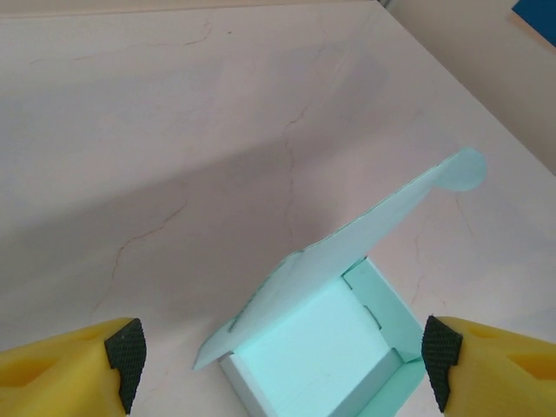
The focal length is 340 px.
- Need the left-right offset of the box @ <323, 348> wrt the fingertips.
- My estimate is 37mm to the right.
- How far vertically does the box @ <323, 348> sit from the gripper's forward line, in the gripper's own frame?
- Nudge it 168mm down.
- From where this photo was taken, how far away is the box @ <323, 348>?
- It's roughly 298mm from the lens.
